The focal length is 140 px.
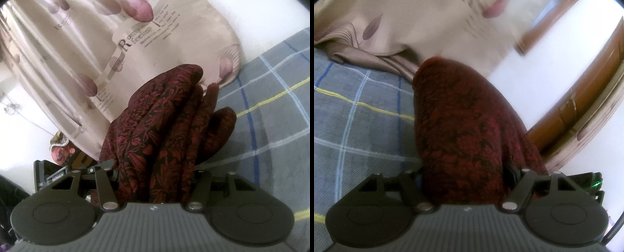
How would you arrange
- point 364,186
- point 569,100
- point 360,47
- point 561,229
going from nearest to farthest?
point 561,229
point 364,186
point 360,47
point 569,100

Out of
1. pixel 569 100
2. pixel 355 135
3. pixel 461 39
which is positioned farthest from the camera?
pixel 569 100

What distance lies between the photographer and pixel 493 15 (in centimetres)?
36.0

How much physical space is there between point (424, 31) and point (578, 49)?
2.678ft

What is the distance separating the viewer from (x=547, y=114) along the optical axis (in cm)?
84.6

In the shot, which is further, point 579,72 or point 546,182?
point 579,72

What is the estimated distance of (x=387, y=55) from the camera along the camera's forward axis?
30.7 centimetres

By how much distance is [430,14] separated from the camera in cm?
26.2

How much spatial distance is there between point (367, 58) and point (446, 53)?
25.1 cm

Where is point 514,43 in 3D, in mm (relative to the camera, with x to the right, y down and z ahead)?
(181, -328, 466)

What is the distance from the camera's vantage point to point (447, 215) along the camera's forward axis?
54 millimetres

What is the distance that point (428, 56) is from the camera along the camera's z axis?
1.189ft

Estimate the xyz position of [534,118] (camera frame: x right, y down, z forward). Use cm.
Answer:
(42.9, -5.9, 86.5)

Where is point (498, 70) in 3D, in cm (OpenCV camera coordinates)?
(12.8, -23.8, 55.4)

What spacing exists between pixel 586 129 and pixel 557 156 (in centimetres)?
35.2

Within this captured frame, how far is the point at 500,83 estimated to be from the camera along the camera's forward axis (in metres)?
0.604

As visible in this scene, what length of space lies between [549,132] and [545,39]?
73.8cm

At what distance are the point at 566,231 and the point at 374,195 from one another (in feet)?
0.302

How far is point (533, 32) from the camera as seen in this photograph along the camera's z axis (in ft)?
1.465

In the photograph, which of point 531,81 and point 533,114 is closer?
point 531,81

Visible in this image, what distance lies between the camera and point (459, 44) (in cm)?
41.2

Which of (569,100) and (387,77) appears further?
(569,100)

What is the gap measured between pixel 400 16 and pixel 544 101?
2.738 feet
